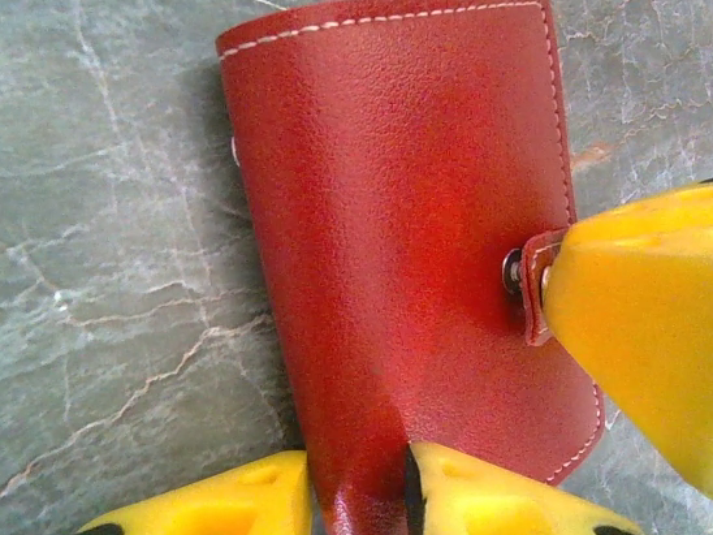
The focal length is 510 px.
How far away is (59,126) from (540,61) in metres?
0.085

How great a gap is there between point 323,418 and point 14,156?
0.058 metres

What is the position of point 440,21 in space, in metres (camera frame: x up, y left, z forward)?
(0.039, -0.013, 0.082)

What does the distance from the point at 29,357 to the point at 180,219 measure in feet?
0.094

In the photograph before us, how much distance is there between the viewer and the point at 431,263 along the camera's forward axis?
0.087 metres

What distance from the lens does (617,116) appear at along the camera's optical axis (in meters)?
0.155

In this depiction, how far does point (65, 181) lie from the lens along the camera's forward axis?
7.1 cm

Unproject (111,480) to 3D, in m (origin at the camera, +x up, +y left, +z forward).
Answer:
(-0.032, 0.037, 0.076)

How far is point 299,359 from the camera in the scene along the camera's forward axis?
0.082 metres

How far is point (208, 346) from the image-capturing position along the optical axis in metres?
0.084

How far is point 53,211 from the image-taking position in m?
0.070

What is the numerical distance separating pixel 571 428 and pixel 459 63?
84 millimetres

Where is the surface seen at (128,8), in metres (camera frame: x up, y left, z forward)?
(0.037, 0.033, 0.074)

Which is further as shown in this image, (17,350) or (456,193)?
(456,193)

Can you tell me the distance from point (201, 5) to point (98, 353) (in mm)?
55

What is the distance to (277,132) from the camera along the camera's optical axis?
0.244 feet

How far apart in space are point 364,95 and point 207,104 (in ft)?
0.084

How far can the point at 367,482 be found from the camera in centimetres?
8.5

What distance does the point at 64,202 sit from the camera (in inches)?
2.78
